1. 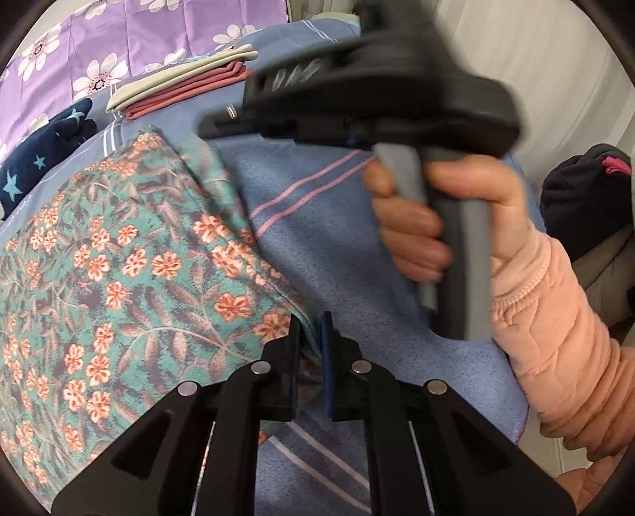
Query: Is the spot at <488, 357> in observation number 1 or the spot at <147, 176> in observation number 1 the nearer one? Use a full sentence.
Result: From the camera's viewpoint, the closer of the spot at <488, 357> in observation number 1 and the spot at <147, 176> in observation number 1 is the spot at <488, 357> in observation number 1.
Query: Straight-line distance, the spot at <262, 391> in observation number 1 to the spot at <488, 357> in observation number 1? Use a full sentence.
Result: The Euclidean distance from the spot at <262, 391> in observation number 1 to the spot at <488, 357> in observation number 1 measures 6.2 inches.
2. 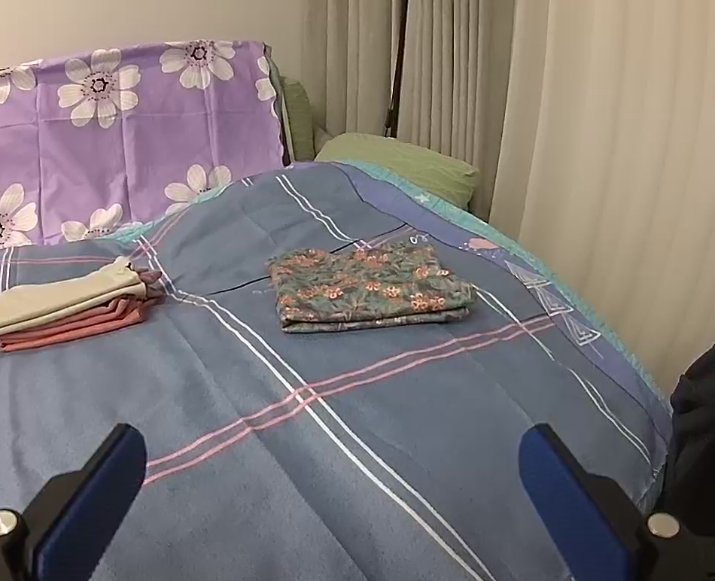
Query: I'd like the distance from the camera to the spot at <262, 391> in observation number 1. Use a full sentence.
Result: The spot at <262, 391> in observation number 1 lies at roughly 2.7 inches from the camera.
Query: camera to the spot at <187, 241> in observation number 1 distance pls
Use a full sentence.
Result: The camera is separated from the spot at <187, 241> in observation number 1 by 5.4 inches.
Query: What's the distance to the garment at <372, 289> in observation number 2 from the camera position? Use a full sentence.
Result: Along the camera's viewing axis, the garment at <372, 289> in observation number 2 is 20.9 inches out.
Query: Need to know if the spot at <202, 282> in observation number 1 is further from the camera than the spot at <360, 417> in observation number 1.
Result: Yes
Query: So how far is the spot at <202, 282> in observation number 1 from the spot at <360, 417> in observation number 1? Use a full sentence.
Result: A straight line from the spot at <202, 282> in observation number 1 to the spot at <360, 417> in observation number 1 would be 4.2 inches long.
